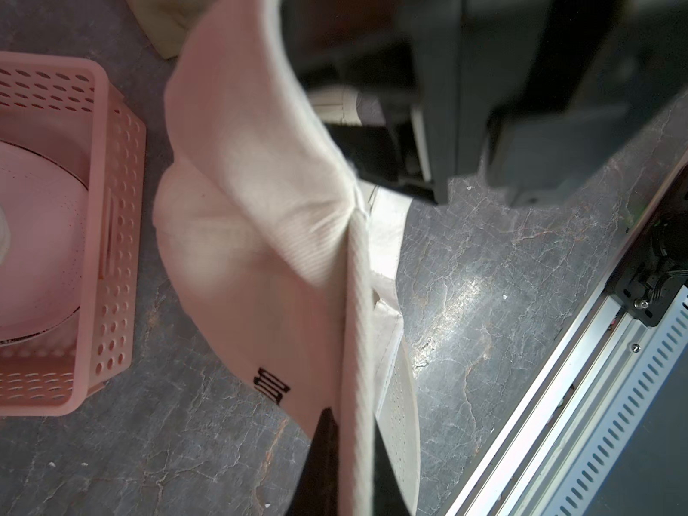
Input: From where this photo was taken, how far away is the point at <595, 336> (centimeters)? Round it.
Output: 34 centimeters.
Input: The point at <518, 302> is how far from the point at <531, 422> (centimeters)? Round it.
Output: 13 centimeters.
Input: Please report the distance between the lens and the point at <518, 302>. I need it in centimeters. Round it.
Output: 34 centimeters.
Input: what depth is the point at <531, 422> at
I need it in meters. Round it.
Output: 0.33 meters.
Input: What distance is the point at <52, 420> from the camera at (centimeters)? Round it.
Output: 29 centimeters.
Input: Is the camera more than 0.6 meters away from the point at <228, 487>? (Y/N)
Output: N.
